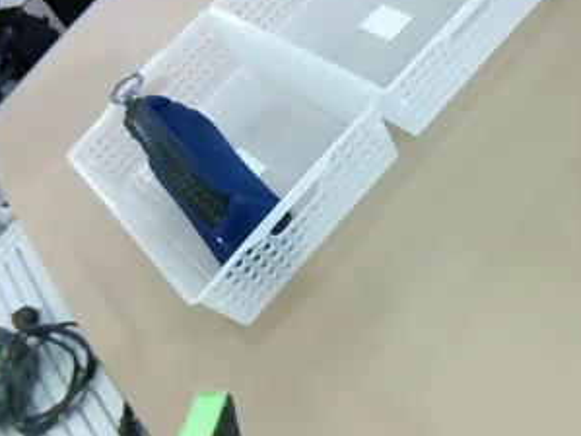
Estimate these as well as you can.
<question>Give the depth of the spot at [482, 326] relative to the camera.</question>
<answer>The distance between the lens and the spot at [482, 326] is 47.3 cm.</answer>
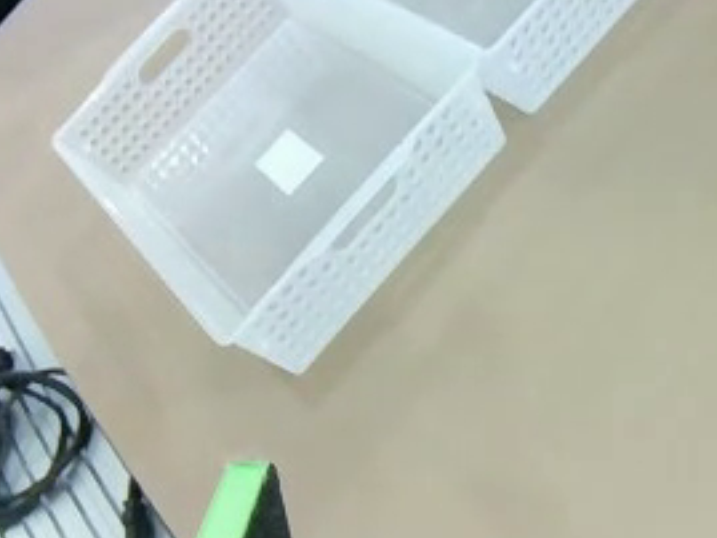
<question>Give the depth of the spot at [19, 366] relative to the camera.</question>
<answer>The distance between the lens and the spot at [19, 366] is 94.6 cm.</answer>
